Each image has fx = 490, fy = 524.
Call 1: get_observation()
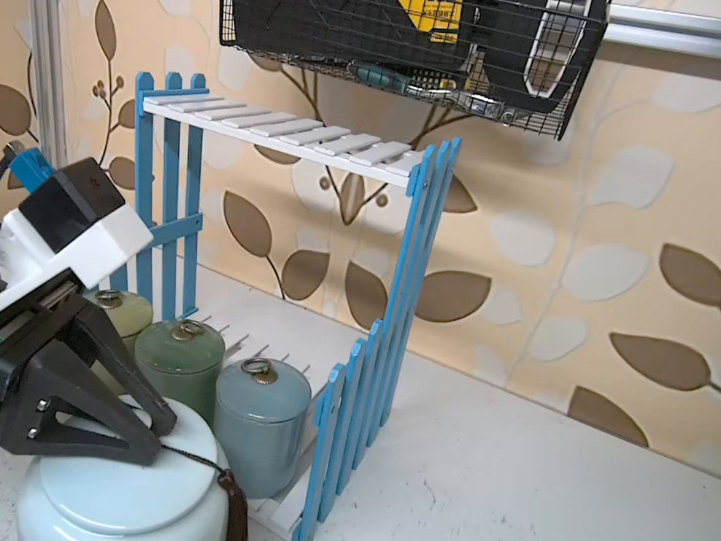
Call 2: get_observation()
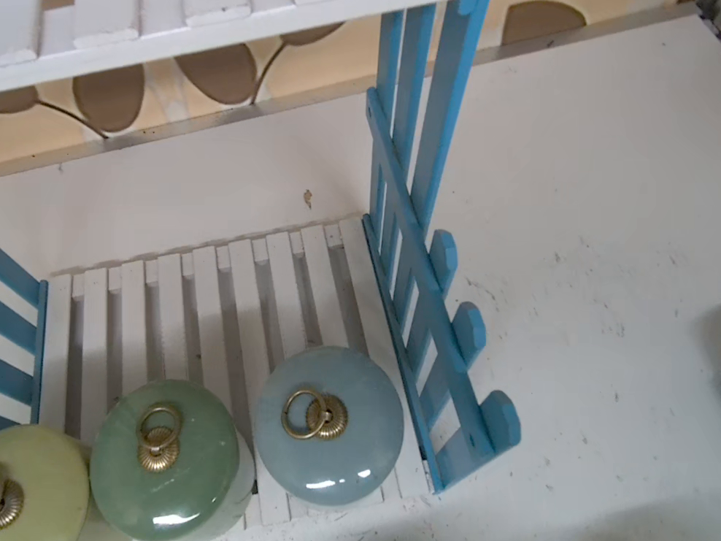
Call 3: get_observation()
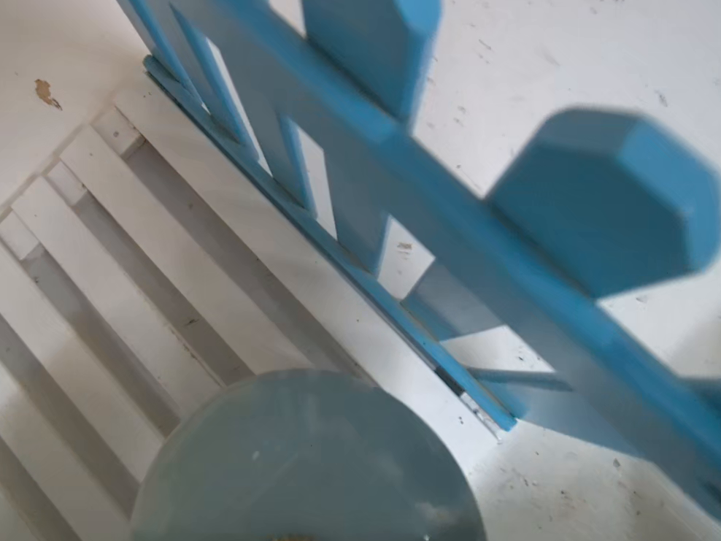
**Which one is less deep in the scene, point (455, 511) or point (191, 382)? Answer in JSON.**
{"value": "point (455, 511)"}

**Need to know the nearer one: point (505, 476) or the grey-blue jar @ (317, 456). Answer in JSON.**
{"value": "grey-blue jar @ (317, 456)"}

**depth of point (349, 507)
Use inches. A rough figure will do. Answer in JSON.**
{"value_in": 4}

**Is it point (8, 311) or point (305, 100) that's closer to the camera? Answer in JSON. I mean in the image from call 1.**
{"value": "point (8, 311)"}

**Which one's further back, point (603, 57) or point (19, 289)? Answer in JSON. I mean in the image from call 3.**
{"value": "point (603, 57)"}

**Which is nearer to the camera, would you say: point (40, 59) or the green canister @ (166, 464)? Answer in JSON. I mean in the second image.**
{"value": "point (40, 59)"}

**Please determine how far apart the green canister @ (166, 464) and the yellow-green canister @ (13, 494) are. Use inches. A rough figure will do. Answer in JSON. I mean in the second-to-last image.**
{"value_in": 3}

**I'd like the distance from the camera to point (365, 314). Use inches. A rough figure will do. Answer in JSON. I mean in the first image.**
{"value_in": 29}

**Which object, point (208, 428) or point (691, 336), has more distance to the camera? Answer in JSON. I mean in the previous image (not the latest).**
{"value": "point (691, 336)"}

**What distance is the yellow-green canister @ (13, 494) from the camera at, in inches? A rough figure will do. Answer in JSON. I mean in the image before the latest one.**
{"value_in": 9}

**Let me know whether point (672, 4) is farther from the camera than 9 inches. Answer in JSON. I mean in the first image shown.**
{"value": true}

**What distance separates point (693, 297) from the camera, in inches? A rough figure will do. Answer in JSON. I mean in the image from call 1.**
{"value_in": 24}

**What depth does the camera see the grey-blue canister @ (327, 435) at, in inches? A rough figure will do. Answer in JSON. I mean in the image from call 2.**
{"value_in": 10}

